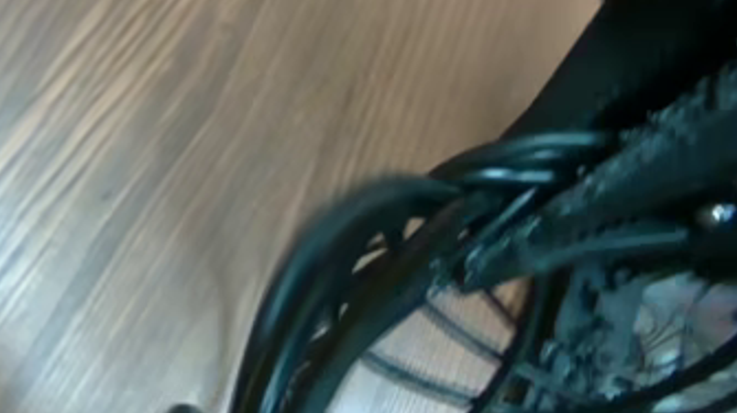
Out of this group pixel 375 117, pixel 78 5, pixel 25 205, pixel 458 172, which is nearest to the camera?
pixel 458 172

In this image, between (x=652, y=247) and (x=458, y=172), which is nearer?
(x=458, y=172)

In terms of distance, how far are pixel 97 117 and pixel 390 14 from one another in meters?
0.23

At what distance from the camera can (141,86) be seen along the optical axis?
0.40 m

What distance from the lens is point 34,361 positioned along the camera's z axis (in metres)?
0.35

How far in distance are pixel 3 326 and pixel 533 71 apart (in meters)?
0.43

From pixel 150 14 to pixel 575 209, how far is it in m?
0.33

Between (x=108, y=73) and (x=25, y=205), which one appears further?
(x=108, y=73)

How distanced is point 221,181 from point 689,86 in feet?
1.00

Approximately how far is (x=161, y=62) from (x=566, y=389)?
0.34 meters

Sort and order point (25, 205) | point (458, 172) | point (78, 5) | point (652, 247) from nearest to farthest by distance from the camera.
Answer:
point (458, 172)
point (652, 247)
point (25, 205)
point (78, 5)

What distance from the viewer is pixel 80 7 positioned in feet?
1.27

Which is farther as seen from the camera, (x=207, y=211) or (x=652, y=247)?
(x=207, y=211)

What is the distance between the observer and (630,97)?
0.514ft

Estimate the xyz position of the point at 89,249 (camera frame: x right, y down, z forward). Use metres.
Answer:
(-0.152, 0.024, 0.373)

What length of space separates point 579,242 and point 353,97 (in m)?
0.34

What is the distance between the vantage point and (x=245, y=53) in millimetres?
444

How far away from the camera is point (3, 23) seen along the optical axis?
0.36 metres

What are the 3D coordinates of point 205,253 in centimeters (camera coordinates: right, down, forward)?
(-9.5, 2.8, 41.0)

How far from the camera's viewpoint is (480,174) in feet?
0.51

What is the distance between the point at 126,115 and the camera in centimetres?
39.5

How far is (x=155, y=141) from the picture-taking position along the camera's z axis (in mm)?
402

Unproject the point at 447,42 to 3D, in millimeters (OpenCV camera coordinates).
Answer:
(56, -120, 538)
